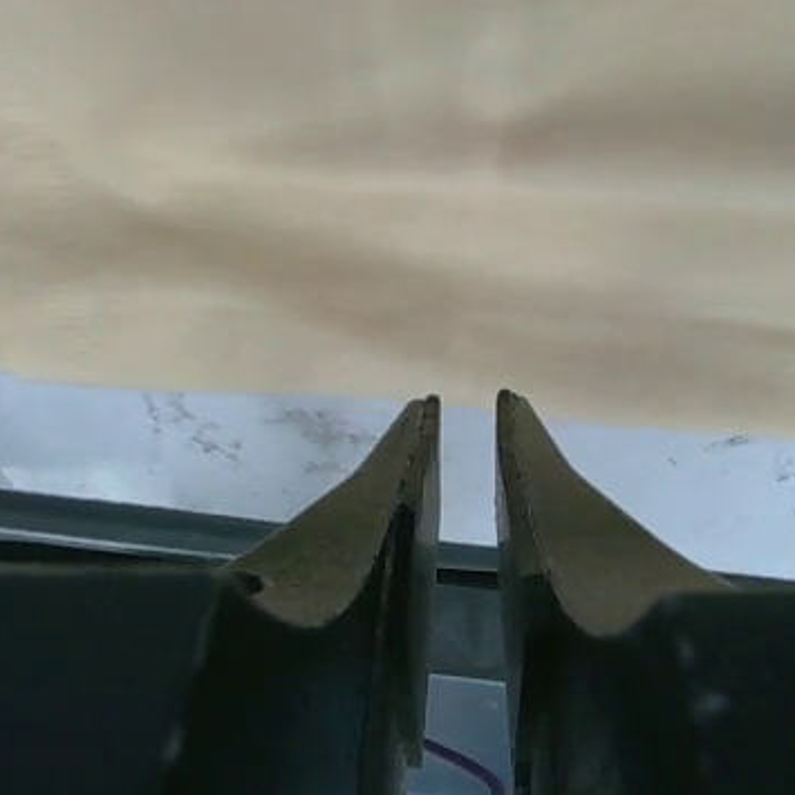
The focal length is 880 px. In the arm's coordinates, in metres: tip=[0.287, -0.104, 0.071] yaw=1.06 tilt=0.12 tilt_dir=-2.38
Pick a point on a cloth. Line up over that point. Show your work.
Cloth: at (717, 97)
Where the gripper would land: (495, 196)
Gap right in the image ~ 0.042 m
Gap up in the image ~ 0.026 m
Image right, in the arm's axes = (cos(yaw), sin(yaw)) = (cos(1.06), sin(1.06)) = (0.489, 0.872)
Image up, in the arm's axes = (-sin(yaw), cos(yaw)) = (-0.872, 0.489)
Move = gap right * image right + gap up * image up = 0.042 * (0.489, 0.872) + 0.026 * (-0.872, 0.489) = (-0.002, 0.049) m
Target = tip + move = (0.287, -0.104) + (-0.002, 0.049) = (0.285, -0.055) m
Distance to move = sqrt((-0.002)**2 + 0.049**2) = 0.049 m
Lined up before moving (within 0.02 m)? 0.049 >= 0.02, so no
